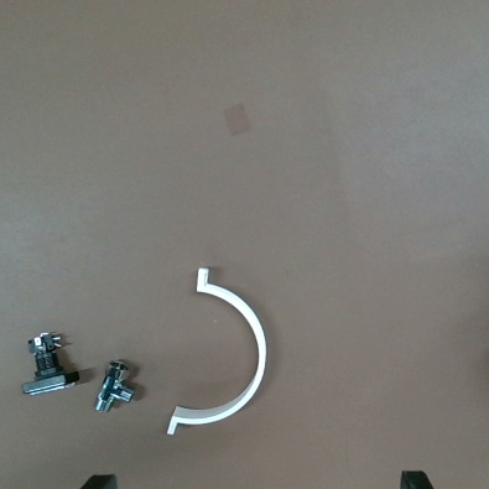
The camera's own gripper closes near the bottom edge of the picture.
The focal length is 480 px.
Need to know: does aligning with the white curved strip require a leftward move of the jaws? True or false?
true
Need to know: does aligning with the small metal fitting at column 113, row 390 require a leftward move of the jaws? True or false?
true
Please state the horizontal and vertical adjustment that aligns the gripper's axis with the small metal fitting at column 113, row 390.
left by 0.196 m; down by 0.072 m
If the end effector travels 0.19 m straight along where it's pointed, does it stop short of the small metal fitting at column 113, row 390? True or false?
true
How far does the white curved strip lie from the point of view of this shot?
0.555 m
